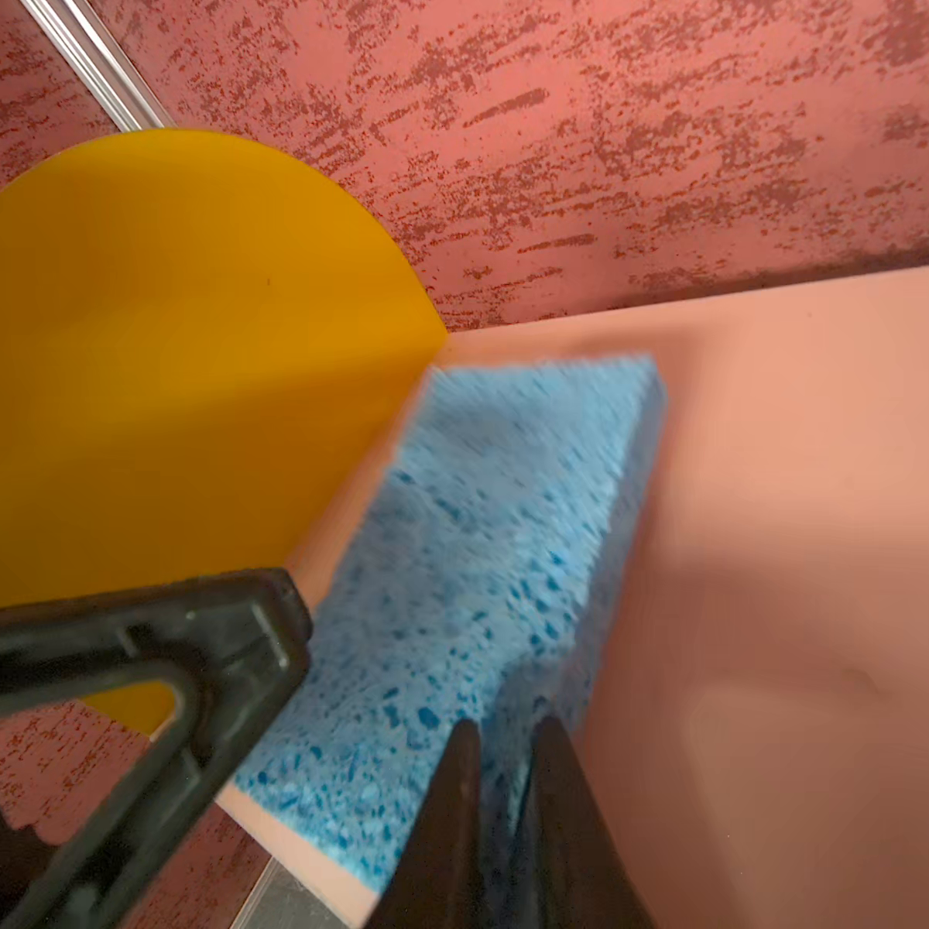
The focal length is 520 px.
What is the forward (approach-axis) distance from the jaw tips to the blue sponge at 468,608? Around 32mm
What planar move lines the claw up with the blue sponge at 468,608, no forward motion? Left 5mm / up 2mm
